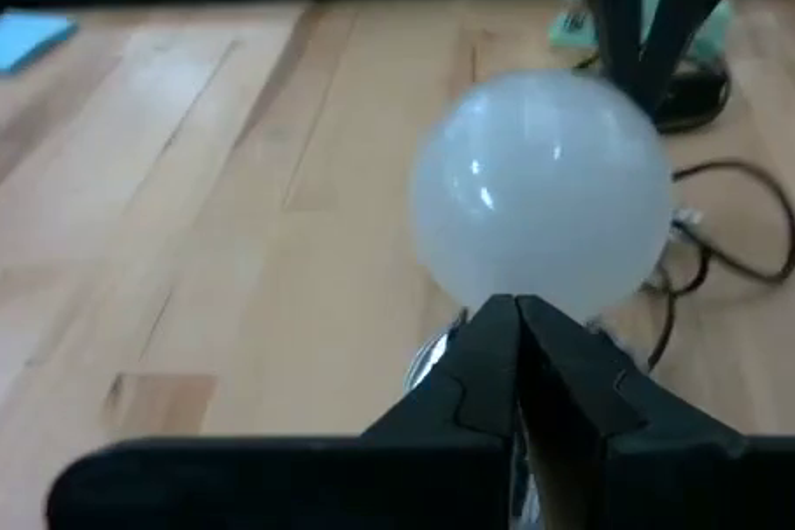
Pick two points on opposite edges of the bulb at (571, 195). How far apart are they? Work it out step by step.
Real size ≈ 6.1 cm
Edges: (411, 180), (673, 205)
Size in the image = √((673 − 411)² + (205 − 180)²) = 263 px
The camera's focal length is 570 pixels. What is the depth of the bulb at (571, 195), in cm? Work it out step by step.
Depth = focal length × real size ÷ size in the image = 570 × 6.1 ÷ 263 = 13.2 cm
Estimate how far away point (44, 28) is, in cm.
46.6
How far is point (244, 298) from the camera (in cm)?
27.2
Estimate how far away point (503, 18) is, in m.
0.447
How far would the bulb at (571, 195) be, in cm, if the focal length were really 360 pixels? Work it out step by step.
Depth = focal length × real size ÷ size in the image = 360 × 6.1 ÷ 263 = 8.3 cm
